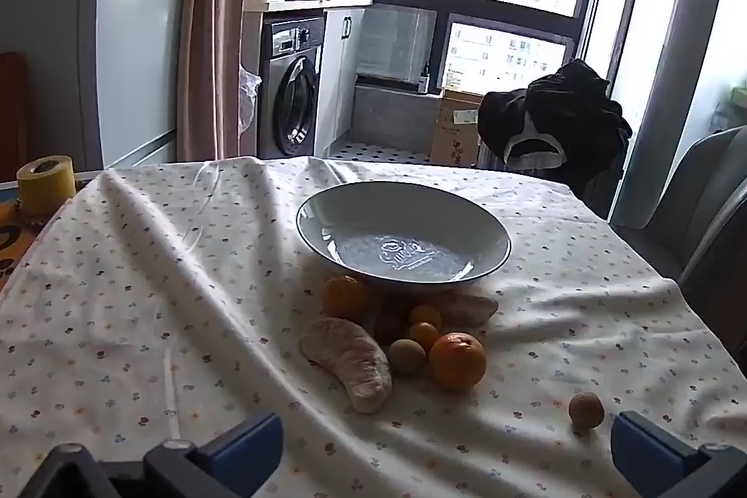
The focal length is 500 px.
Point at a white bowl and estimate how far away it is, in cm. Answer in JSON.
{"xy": [386, 232], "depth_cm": 52.4}
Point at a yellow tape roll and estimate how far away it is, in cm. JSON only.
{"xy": [47, 180], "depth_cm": 44.1}
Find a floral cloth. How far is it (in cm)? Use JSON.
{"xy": [155, 313], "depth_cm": 35.9}
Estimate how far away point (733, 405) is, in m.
0.39
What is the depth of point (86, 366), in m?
0.30
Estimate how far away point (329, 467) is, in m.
0.28
